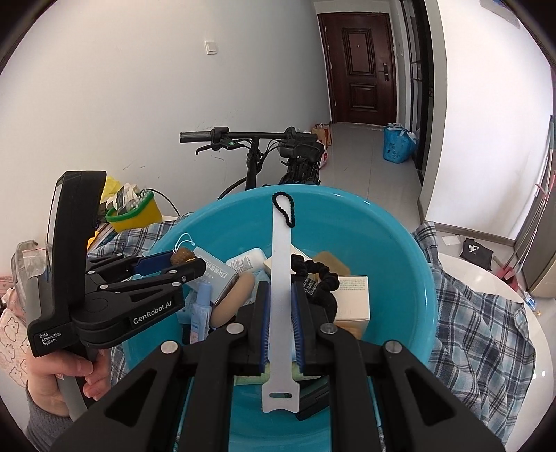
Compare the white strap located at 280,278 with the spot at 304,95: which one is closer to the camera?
the white strap located at 280,278
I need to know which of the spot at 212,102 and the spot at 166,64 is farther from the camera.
the spot at 212,102
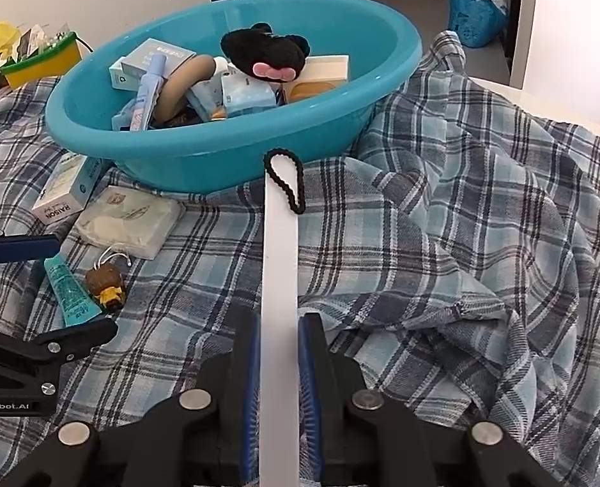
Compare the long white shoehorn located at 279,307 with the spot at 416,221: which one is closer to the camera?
the long white shoehorn located at 279,307
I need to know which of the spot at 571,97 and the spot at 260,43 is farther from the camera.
the spot at 571,97
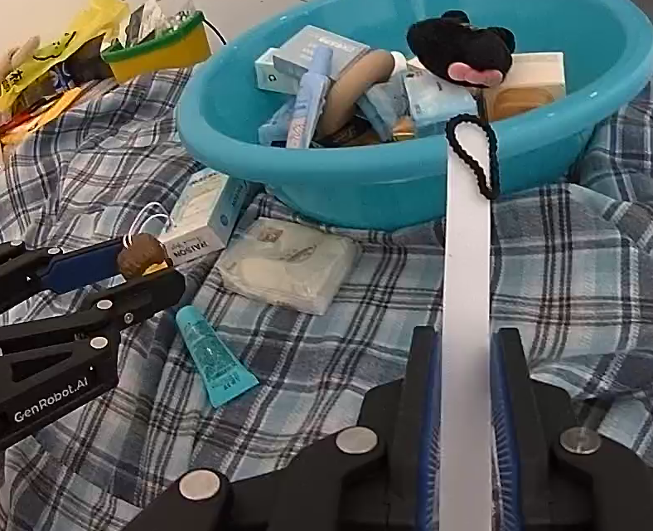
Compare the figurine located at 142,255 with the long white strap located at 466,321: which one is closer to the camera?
the long white strap
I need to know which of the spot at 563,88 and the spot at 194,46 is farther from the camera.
the spot at 194,46
